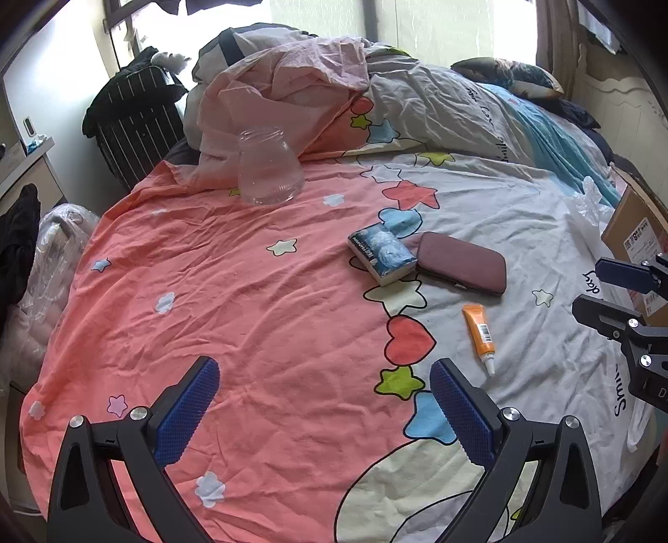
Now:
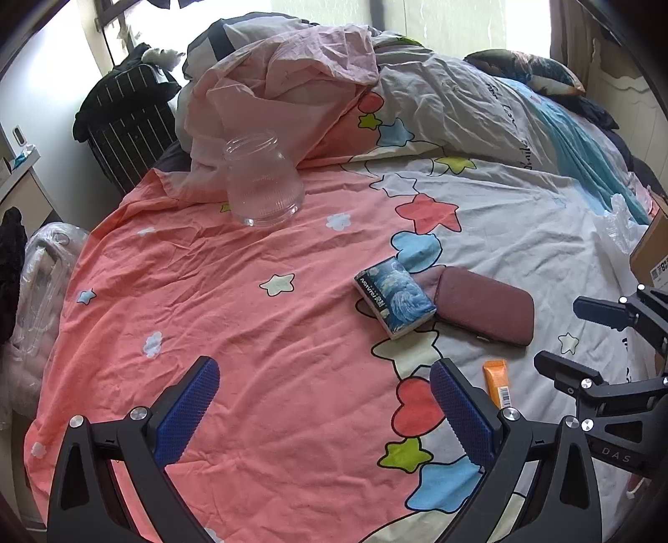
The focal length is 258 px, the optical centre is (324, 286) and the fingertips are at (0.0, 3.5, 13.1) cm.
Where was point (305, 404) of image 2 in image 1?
[307, 338]
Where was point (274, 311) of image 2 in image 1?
[279, 266]
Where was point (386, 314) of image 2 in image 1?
[374, 262]
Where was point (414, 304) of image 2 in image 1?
[398, 255]
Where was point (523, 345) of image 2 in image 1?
[499, 293]
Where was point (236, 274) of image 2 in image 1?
[245, 241]
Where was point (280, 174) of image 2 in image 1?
[284, 163]
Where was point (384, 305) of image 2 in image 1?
[373, 255]
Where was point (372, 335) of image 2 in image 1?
[364, 283]
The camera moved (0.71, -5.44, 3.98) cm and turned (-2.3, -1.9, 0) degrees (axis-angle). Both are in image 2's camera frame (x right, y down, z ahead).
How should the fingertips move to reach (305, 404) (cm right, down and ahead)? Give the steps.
In image 1: (307, 338)
Lens distortion: too large to triangulate
Depth by eye: about 18.3 cm
Right of the camera: about -1.4 cm
Down from the camera: about 9.1 cm
Offset = (right, down, depth) - fingertips = (-1.4, 9.1, 18.3) - (0.0, 3.5, 13.1) = (-1.4, 5.6, 5.2) cm
Between the fingers? no
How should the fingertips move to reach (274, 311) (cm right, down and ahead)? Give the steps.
In image 1: (279, 266)
Lens distortion: small
Without the rotation = (279, 266) rotated by (2.3, 1.9, 0) degrees = (288, 256)
Disparity in y = 256 - 311 = -55 px
Pixels from centre = 256 - 286 = -30 px
Depth = (focal length * move down - pixels from centre * move ahead) / disparity = (258 * (-5.44) - (-30) * 3.98) / (-55) = (-1403.52 - (-119.4)) / (-55) = -1284.12 / (-55) = 23.3 cm
Right of the camera = (x - centre x) * depth / focal length = (274 - 324) * 23.3 / 258 = -4.5 cm
Down from the camera = (y - centre y) * depth / focal length = (311 - 286) * 23.3 / 258 = 2.3 cm
Offset = (right, down, depth) - fingertips = (-4.5, 2.3, 23.3) - (0.0, 3.5, 13.1) = (-4.5, -1.2, 10.2) cm
Between the fingers? no
